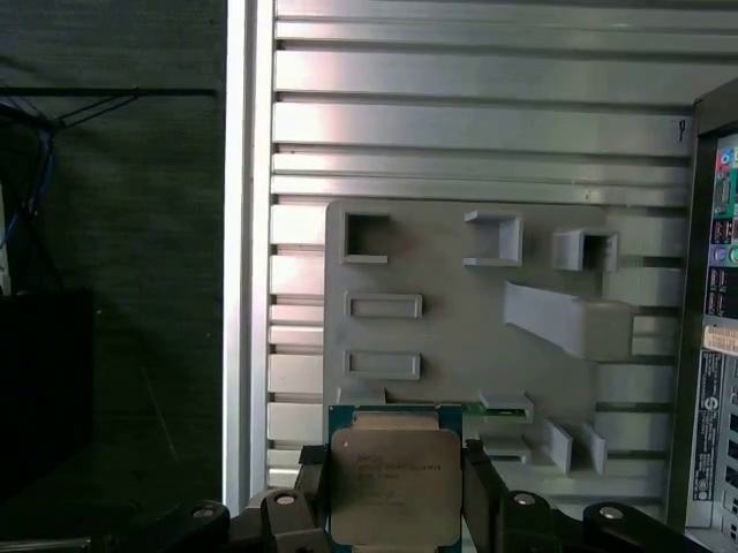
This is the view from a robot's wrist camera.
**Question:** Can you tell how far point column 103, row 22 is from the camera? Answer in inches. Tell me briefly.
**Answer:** Maybe 47.0 inches.

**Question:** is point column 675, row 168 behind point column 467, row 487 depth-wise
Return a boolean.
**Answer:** True

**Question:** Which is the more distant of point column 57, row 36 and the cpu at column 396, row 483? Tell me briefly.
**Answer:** I'd go with point column 57, row 36.

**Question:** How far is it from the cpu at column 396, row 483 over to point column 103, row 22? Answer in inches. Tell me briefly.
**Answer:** Best guess: 57.7 inches.

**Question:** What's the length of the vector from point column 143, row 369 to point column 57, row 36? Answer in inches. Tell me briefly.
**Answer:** Estimated: 35.9 inches.

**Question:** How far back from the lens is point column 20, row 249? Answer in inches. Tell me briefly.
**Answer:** I'd estimate 47.3 inches.

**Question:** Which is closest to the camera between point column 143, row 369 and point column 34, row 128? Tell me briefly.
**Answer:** Point column 34, row 128 is nearer.

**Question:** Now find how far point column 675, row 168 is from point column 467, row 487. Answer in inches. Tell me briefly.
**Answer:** Best guess: 13.4 inches.

